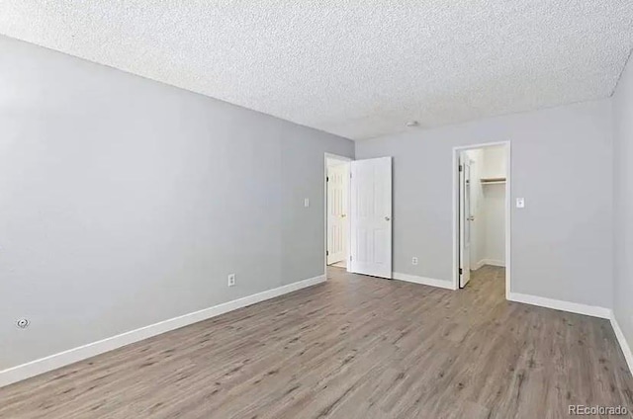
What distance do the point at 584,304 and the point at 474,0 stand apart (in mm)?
3582

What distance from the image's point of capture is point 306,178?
15.9 feet

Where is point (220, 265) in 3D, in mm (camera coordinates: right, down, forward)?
(-1084, 628, 3705)

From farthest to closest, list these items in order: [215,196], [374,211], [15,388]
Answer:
1. [374,211]
2. [215,196]
3. [15,388]

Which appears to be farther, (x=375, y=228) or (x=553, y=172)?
(x=375, y=228)

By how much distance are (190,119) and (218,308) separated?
2.07 meters

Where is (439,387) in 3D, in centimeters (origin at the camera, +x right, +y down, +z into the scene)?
(83, 121, 223)

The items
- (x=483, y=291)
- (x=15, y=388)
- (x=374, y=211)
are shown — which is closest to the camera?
(x=15, y=388)

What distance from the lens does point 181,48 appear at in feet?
8.13

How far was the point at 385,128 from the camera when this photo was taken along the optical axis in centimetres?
495

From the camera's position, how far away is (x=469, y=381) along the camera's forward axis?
2297mm

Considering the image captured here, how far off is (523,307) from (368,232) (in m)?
2.45

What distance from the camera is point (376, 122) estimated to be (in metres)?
4.54

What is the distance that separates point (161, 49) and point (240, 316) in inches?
105

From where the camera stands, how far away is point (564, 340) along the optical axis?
2.97m

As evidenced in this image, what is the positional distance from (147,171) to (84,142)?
1.77 feet

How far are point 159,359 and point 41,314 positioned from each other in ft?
3.01

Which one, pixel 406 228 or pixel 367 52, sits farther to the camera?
pixel 406 228

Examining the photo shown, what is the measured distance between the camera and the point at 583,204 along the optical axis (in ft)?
12.1

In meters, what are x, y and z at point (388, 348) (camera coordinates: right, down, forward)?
(0.62, 1.20, 2.84)

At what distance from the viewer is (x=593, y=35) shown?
2.24 m

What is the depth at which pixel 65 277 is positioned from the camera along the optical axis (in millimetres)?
2574

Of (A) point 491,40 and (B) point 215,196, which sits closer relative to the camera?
(A) point 491,40
